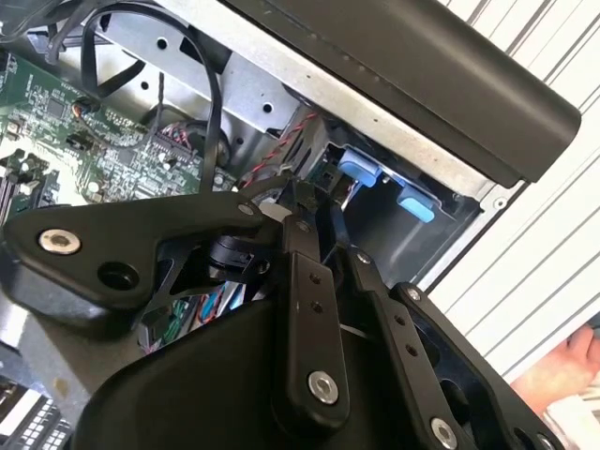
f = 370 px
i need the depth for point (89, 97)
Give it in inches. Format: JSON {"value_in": 10.7}
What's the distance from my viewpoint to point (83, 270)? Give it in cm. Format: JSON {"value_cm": 6.4}
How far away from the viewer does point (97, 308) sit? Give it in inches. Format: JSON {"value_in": 2.4}
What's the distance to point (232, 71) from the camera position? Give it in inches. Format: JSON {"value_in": 7.5}
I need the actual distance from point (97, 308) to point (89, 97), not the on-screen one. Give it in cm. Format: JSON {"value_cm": 26.7}
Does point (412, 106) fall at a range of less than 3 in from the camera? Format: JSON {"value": false}
